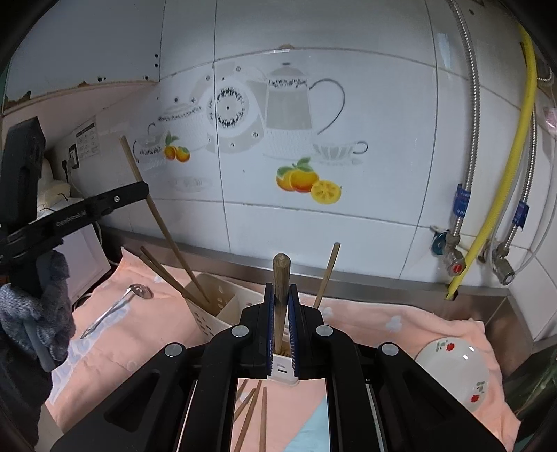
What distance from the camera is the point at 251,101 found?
268 mm

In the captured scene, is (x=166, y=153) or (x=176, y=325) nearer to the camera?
(x=166, y=153)

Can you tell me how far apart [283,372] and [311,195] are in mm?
273

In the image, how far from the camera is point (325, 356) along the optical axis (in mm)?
70

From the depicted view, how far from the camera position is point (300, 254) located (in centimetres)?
38.2

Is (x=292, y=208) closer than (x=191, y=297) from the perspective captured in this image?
No

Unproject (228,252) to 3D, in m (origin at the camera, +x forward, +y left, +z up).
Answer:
(0.430, 0.100, -0.032)

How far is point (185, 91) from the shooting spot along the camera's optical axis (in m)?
0.28

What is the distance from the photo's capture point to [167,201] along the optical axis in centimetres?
41.2

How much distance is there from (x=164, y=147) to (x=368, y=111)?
35.8cm

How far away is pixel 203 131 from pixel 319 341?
0.35m

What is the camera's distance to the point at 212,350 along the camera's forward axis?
0.07 metres

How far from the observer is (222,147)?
0.32m

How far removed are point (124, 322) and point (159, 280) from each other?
0.15m

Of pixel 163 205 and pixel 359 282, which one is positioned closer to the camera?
pixel 359 282

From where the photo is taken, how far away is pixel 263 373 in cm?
6.6

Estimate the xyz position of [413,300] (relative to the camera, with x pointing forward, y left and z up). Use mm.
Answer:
(330, -252, -120)

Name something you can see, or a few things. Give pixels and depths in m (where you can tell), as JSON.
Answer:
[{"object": "yellow hose", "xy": [515, 163]}, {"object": "white appliance", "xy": [84, 257]}, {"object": "peach towel", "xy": [400, 323], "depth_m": 0.347}, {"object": "white flowered bowl", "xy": [453, 369]}, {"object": "metal spoon", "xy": [115, 306], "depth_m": 0.395}, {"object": "holder", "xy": [223, 309]}]
